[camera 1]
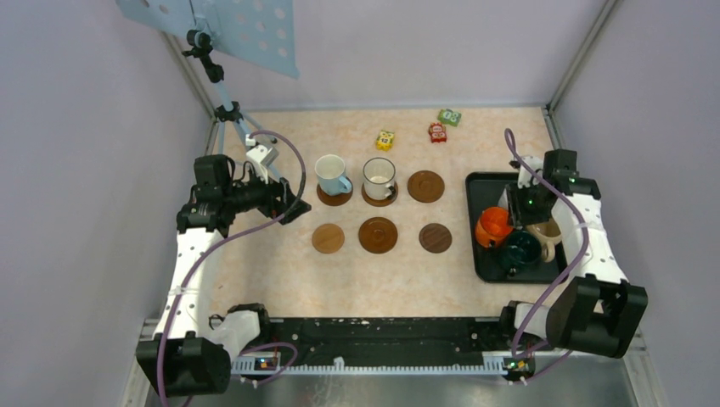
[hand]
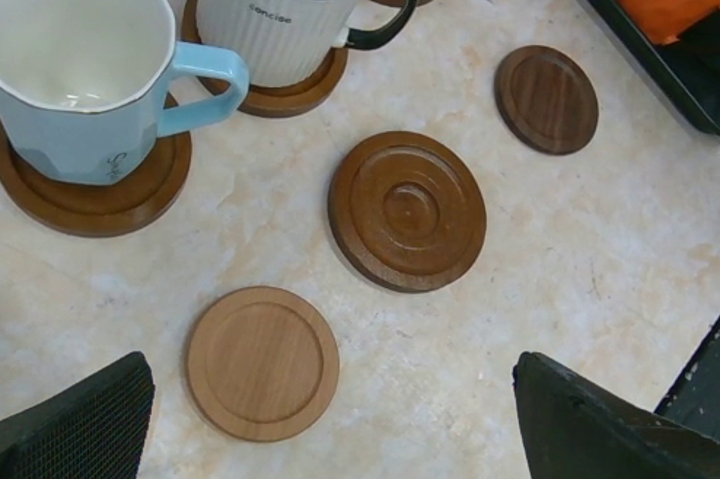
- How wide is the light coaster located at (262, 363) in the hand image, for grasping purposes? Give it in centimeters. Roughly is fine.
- Edge to edge, the light coaster located at (262, 363) in the hand image spans 9 cm.
